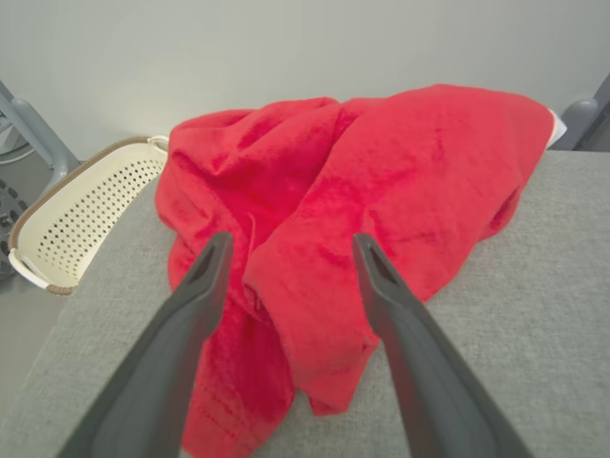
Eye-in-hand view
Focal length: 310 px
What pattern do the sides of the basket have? Rows of small holes
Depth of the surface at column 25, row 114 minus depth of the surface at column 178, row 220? Around 44.0 cm
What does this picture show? A crumpled red cloth lies on a grey surface in front of two gripper fingers, with a cream basket off to the left.
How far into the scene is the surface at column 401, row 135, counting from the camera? Around 15.9 cm
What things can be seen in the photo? Red cloth, cream basket, grey surface, pale wall or panel, gripper fingers
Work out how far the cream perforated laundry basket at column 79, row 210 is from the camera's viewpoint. Around 60.0 cm
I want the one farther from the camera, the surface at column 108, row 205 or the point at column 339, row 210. The surface at column 108, row 205
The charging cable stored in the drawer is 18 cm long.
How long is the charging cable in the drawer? The charging cable is 18 cm long.
